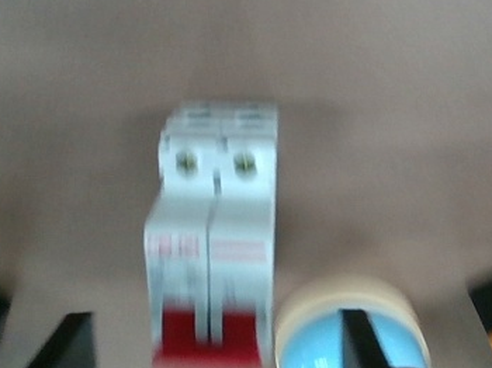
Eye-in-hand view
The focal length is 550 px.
the blue-white dome near x=314, y=364 offset from fingertips (inches; use signs: + is right and up and forward): [1.4, -1.3, 1.5]
Up or down in image to aim the jaws at the breaker near x=211, y=242: up
the breaker near x=211, y=242 distance from viewpoint (inches): 5.9
